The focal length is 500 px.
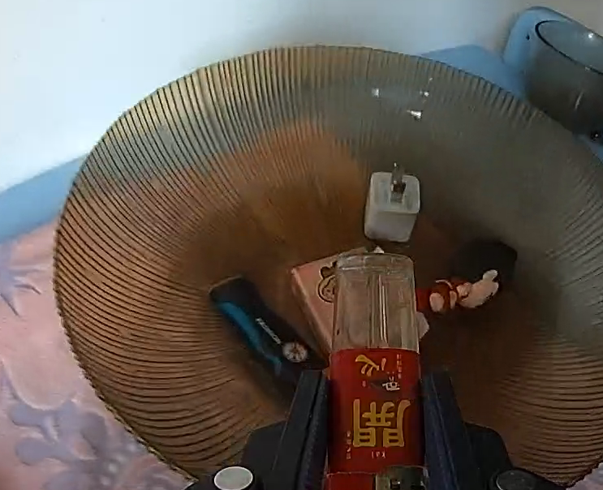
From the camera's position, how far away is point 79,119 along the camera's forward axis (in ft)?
1.035

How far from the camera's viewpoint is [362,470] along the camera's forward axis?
0.329 feet

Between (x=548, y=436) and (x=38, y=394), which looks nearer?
(x=548, y=436)

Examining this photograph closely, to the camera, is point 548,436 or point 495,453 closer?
point 495,453

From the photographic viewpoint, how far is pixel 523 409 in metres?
0.181

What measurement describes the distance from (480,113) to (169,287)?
20.4 cm

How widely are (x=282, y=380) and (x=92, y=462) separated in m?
0.094

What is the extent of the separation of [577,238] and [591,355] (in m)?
0.073

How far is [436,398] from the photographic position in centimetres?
10.0

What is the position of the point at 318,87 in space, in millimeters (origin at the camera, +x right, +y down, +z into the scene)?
(9, -97, 297)

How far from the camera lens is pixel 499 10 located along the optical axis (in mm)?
481

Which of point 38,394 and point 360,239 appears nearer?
point 38,394

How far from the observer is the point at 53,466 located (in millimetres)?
185

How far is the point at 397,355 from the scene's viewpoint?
0.116 meters

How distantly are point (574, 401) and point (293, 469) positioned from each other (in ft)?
0.456

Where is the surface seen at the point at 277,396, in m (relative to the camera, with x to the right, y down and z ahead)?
(-0.011, 0.066, 0.213)

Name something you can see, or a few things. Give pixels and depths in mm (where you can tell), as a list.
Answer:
- clear-and-red plastic lighter (376, 367)
- white plug adapter (392, 206): 260 mm
- blue-and-black stick (256, 328): 225 mm

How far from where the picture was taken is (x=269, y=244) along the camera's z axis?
27.3 cm
